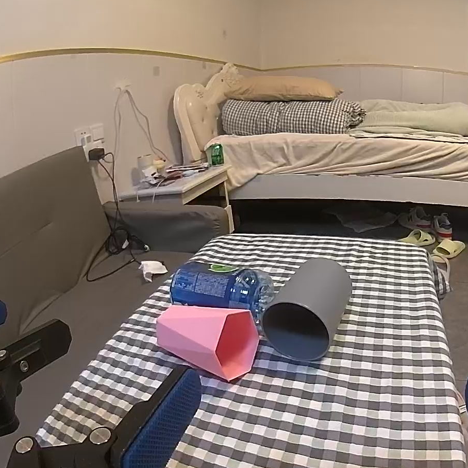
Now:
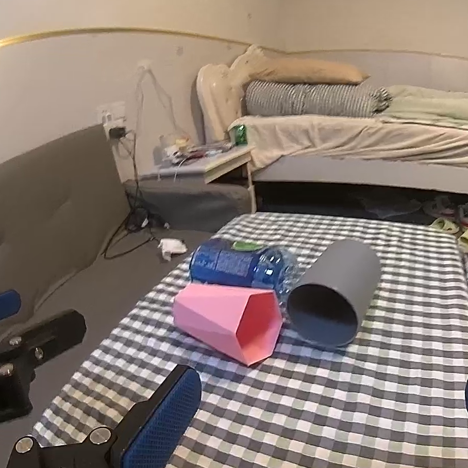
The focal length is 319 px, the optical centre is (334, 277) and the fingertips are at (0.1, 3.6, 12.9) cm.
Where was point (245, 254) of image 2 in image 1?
[222, 276]
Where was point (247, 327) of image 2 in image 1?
[225, 345]
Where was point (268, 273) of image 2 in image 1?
[244, 293]
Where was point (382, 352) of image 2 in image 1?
[354, 364]
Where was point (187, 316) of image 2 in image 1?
[170, 336]
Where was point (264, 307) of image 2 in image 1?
[241, 325]
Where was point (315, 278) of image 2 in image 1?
[288, 297]
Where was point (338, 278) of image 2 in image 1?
[310, 296]
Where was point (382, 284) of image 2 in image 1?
[353, 299]
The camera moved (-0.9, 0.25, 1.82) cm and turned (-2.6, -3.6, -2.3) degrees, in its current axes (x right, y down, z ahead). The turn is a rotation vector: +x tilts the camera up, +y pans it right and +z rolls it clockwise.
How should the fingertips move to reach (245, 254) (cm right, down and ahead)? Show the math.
Same point in image 1: (222, 276)
Lens distortion: small
Without the rotation = (222, 276) rotated by (2.6, 3.6, 2.3) degrees = (244, 258)
Disparity in y = 258 − 254 = 4 px, too small to triangulate
Estimated depth ≈ 31.1 cm
Right of the camera ≈ -9.0 cm
Down from the camera ≈ -2.3 cm
Offset = (right, down, depth) − fingertips = (-9.0, -2.3, 31.1) − (0.1, 3.6, 12.9) = (-9.1, -5.9, 18.2) cm
Between the fingers? no
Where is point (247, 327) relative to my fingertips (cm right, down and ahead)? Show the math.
Same point in image 1: (225, 345)
Lens distortion: small
Without the rotation = (225, 345) rotated by (2.6, 3.6, 2.3) degrees = (245, 325)
Disparity in x = 245 − 247 = -2 px, too small to triangulate
Estimated depth ≈ 26.5 cm
Right of the camera ≈ -7.6 cm
Down from the camera ≈ 4.3 cm
Offset = (right, down, depth) − fingertips = (-7.6, 4.3, 26.5) − (0.1, 3.6, 12.9) = (-7.7, 0.7, 13.6) cm
Between the fingers? no
